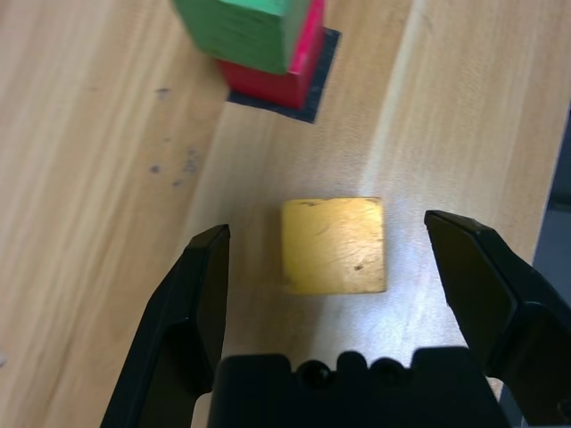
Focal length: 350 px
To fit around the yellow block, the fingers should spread 0.04 meters.
